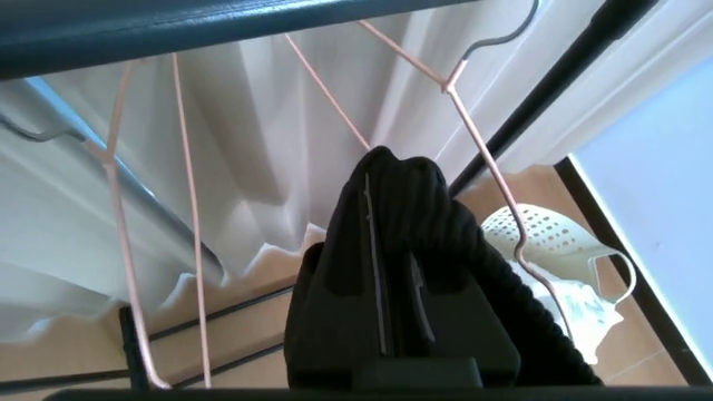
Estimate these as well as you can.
Is the spot at pixel (181, 306) more remote from the camera than the spot at pixel (589, 172)? Yes or no?
Answer: No.
Is the spot at pixel (186, 285) in excess of 0.5 m from the lens? Yes or no?
Answer: Yes.
Tell me the distance between the spot at pixel (556, 143) and the spot at pixel (181, 306). I need it in m.
Answer: approx 1.45 m
please estimate depth for the spot at pixel (617, 368)
I need it in m.
Answer: 1.29 m.
